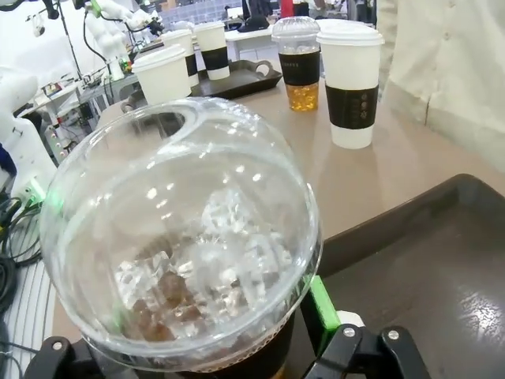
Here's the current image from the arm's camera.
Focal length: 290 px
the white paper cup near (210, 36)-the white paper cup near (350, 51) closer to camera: white paper cup near (350, 51)
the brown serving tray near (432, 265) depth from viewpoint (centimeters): 21.6
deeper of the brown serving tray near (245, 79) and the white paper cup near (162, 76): brown serving tray
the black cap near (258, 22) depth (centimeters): 185.2
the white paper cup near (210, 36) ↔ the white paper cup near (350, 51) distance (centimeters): 52.5
